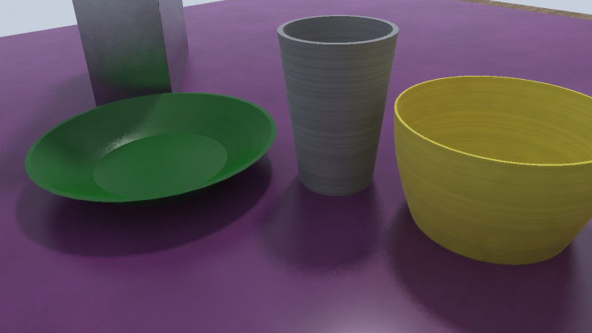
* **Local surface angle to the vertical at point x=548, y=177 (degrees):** 2
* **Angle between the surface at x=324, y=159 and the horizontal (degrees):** 84
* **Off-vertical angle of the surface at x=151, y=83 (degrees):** 0
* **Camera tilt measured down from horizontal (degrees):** 30
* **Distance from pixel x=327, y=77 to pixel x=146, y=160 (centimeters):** 14
